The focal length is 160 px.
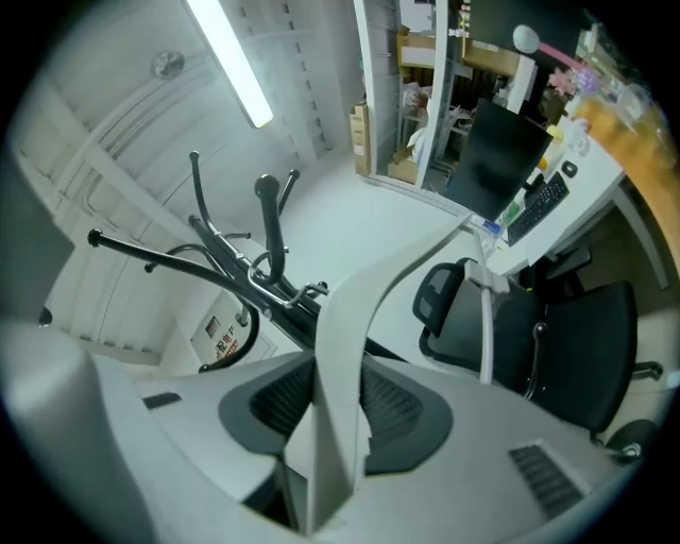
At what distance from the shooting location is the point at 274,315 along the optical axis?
16.3cm

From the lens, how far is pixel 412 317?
2.429ft

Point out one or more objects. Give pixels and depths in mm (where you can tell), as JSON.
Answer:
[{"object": "black metal coat rack", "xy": [213, 260], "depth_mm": 220}, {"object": "white plastic clothes hanger", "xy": [362, 308]}]

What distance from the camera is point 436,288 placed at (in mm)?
683

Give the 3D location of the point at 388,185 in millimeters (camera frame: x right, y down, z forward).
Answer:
(461, -783, 1364)

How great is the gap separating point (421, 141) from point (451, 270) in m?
0.956

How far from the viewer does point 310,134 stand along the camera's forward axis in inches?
61.02

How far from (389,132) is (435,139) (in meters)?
0.481

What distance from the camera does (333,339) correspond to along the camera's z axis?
10.5 cm

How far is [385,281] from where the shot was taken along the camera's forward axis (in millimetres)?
121

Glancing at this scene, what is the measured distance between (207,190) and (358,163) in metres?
1.429

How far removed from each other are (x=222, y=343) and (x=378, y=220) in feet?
4.640

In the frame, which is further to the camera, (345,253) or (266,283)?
(345,253)

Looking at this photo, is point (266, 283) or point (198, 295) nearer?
point (266, 283)

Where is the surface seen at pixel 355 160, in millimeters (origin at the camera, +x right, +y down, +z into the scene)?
(146, -955, 1256)

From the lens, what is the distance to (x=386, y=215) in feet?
4.164

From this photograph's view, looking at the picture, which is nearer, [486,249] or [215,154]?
[486,249]

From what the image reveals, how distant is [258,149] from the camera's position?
138.0cm
